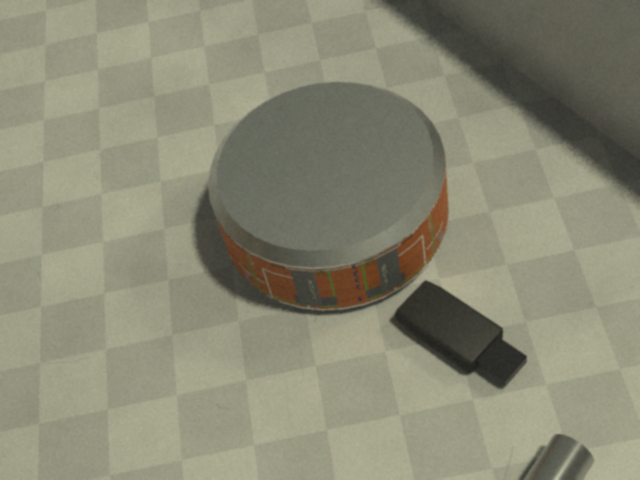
depth reading for the can at 331,194 ... 343 millimeters
distance from the point at 548,31 to the plug at 459,333 ... 125 millimeters
the point at 608,91 / the can at 331,194 distance ... 112 millimeters
the point at 608,91/the point at 6,106 farther from lens ... the point at 6,106
